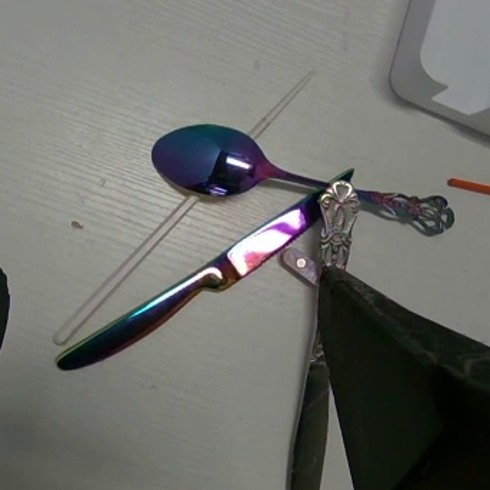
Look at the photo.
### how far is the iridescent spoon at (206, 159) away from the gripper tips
Approx. 0.19 m.

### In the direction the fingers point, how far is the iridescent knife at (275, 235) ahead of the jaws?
Approx. 0.13 m.

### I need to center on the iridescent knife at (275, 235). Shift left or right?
Right.

